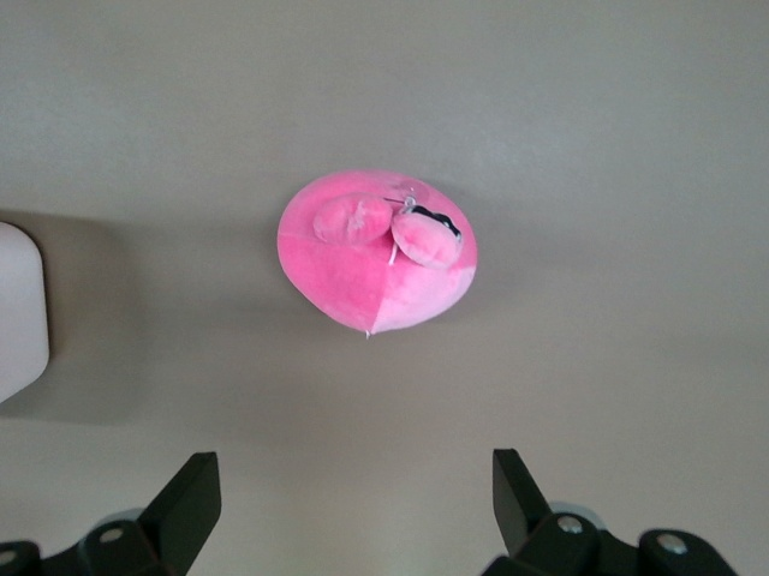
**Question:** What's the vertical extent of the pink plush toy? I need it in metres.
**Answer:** 0.192 m

